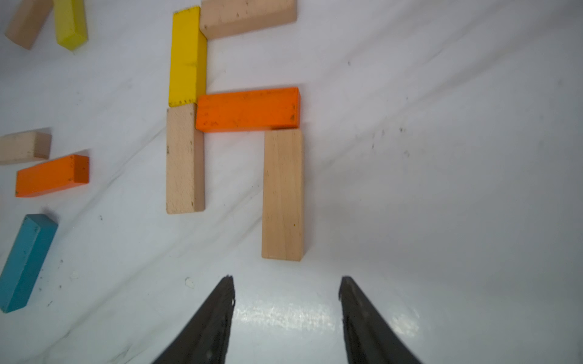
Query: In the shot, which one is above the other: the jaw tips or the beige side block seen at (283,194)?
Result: the beige side block seen at (283,194)
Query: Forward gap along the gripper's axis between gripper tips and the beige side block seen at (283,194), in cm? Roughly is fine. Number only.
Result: 6
